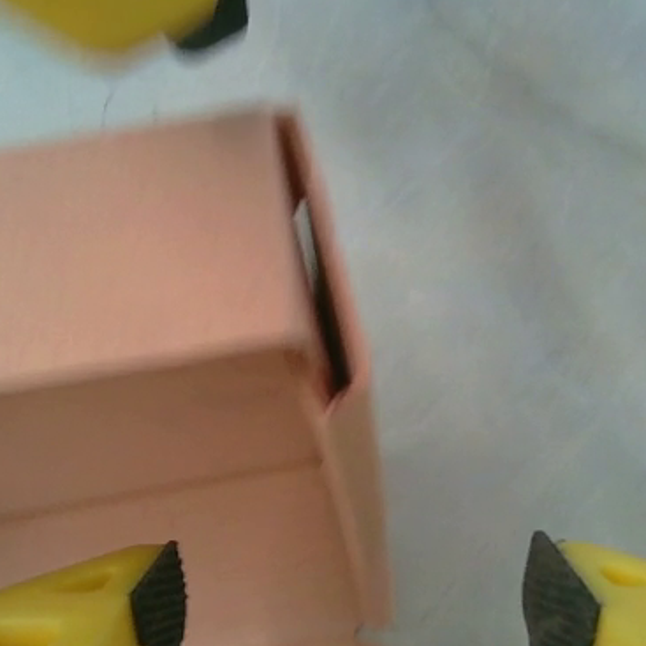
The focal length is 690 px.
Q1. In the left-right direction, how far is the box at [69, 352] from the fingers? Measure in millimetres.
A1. left: 28 millimetres

